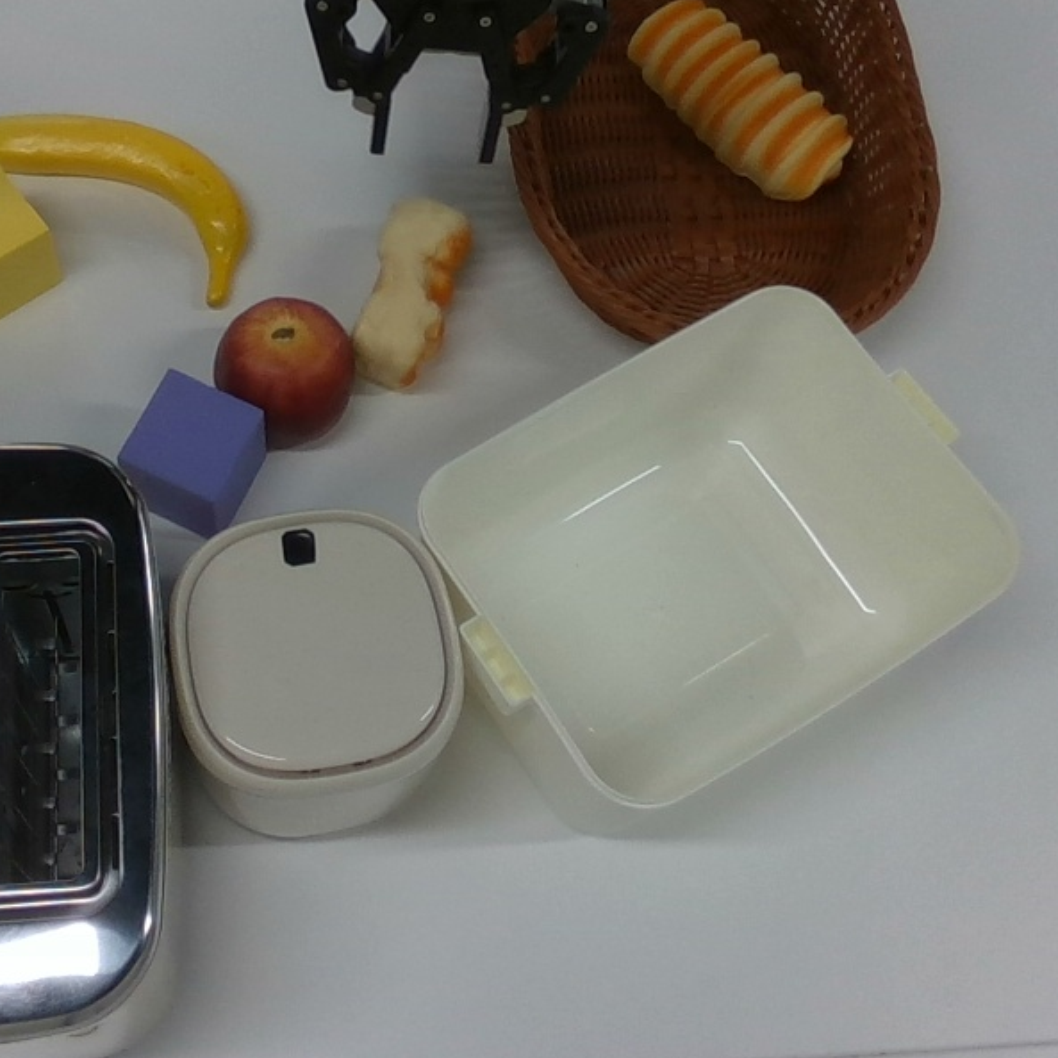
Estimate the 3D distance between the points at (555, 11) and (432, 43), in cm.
5.8
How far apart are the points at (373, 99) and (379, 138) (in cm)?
2.7
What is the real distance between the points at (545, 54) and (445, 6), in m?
0.069
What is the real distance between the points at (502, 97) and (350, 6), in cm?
8.8
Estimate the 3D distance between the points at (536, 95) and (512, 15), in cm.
5.1
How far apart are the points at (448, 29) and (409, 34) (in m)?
0.019
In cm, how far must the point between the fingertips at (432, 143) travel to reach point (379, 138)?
3.2
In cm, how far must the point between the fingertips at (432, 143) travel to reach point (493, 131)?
3.7
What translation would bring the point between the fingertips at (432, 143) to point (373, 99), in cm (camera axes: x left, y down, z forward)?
3.1, -1.5, -3.8
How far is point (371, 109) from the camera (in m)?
0.785
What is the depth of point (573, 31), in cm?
73.0
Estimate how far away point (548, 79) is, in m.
0.753
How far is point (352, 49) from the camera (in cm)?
76.7
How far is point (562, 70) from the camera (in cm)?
74.8
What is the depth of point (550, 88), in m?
0.758
